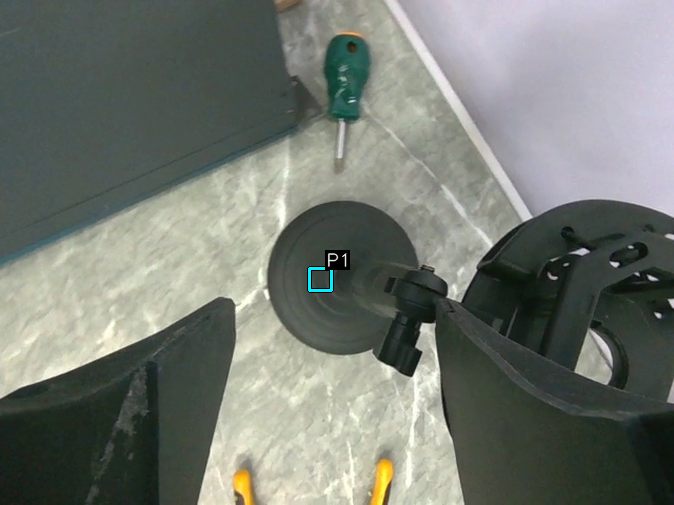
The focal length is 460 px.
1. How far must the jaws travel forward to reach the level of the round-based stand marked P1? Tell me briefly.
Approximately 10.9 centimetres.
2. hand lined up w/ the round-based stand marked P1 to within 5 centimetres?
No.
